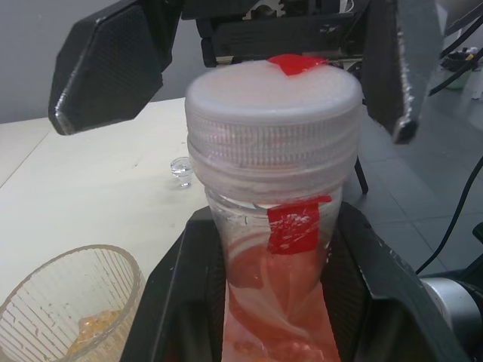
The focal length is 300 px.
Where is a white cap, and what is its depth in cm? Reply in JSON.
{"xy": [274, 135], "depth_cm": 5.0}
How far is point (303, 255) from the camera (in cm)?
6.5
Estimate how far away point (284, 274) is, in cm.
6.7
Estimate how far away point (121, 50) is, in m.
0.074
